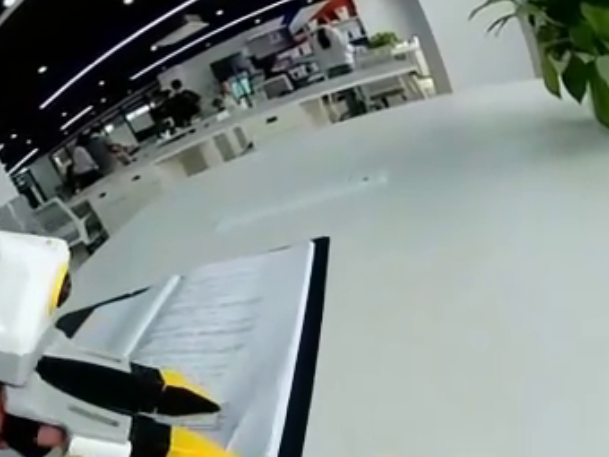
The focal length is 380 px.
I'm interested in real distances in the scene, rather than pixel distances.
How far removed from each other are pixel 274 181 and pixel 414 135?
29.7 cm

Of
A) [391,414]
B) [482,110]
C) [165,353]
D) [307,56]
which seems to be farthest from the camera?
[307,56]

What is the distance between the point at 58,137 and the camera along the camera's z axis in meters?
4.856

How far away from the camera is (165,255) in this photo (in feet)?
2.018

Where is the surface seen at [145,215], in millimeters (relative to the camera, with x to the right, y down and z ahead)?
(-439, -45, 997)

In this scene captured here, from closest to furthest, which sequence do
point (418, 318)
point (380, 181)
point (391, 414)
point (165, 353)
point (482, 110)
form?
point (391, 414) → point (418, 318) → point (165, 353) → point (380, 181) → point (482, 110)

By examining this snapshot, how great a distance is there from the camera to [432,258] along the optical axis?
13.16 inches

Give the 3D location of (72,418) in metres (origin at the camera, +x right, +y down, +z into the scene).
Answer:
(-0.107, 0.087, 0.136)

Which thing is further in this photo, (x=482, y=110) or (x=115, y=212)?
(x=115, y=212)

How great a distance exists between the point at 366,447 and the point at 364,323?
0.111 metres

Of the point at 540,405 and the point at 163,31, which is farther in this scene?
the point at 163,31

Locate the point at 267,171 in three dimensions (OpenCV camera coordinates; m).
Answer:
(-0.082, -0.134, 0.876)

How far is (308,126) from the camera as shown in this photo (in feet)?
8.055

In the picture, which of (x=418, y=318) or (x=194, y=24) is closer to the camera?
(x=418, y=318)

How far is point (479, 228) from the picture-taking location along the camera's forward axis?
351 mm

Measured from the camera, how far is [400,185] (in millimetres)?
514

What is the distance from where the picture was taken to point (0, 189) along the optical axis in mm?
3583

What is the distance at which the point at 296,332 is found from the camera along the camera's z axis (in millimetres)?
295

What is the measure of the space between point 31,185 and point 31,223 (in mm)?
2068

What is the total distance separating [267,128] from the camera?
8.123ft

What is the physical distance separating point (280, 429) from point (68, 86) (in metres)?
5.999

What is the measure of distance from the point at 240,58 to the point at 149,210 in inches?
189.78

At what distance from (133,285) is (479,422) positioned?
524 millimetres
